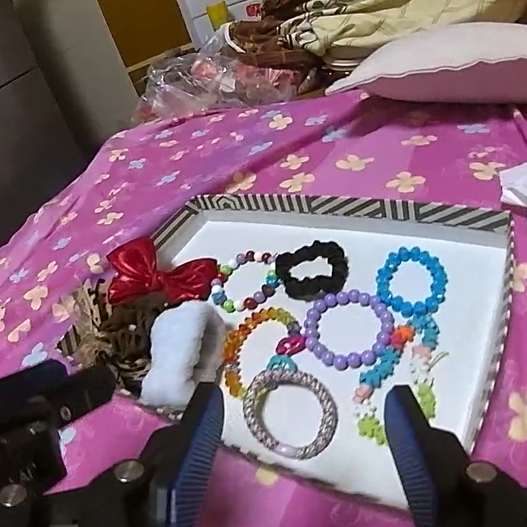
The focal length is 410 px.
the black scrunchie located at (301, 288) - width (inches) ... 2.2
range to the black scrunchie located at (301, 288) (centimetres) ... 31.7
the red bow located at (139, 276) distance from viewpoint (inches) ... 13.8
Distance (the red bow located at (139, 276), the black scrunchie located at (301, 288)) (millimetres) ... 151
